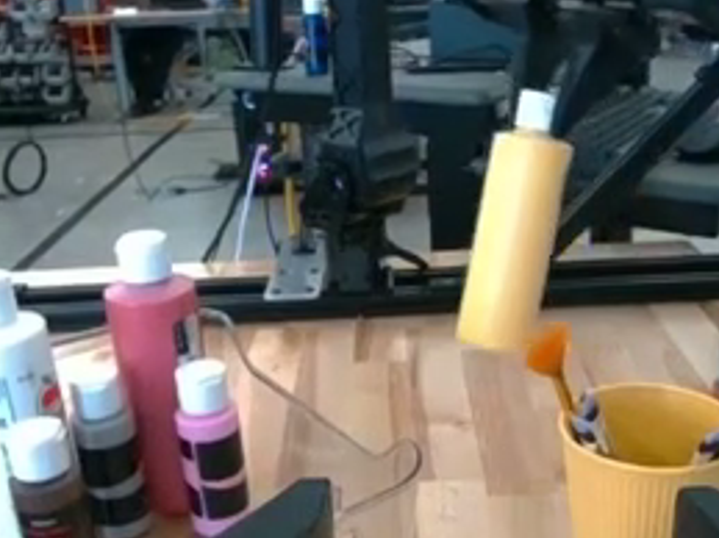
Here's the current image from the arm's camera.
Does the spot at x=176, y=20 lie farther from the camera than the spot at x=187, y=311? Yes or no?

Yes.

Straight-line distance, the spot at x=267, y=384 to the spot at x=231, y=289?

7.6in.

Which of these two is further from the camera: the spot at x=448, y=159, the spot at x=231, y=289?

The spot at x=448, y=159.

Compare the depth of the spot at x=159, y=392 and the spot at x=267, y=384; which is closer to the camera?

The spot at x=159, y=392.

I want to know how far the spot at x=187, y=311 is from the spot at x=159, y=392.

2.0in.

